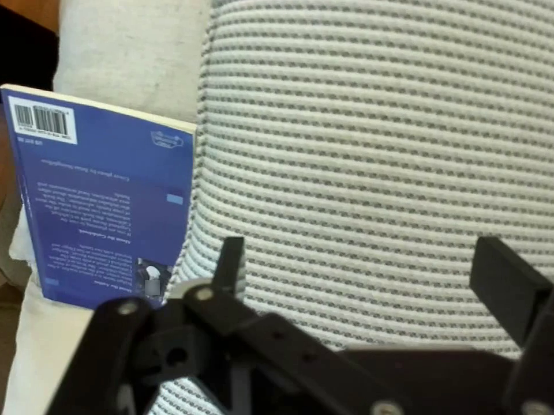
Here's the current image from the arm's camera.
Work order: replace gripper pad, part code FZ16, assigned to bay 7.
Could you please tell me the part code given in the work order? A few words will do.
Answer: FZ16
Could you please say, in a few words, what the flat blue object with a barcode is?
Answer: A paperback book
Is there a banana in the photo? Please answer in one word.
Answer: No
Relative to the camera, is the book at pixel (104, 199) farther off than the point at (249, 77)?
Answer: Yes
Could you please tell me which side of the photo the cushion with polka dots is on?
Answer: The cushion on the right actually has stripes, not polka dots.
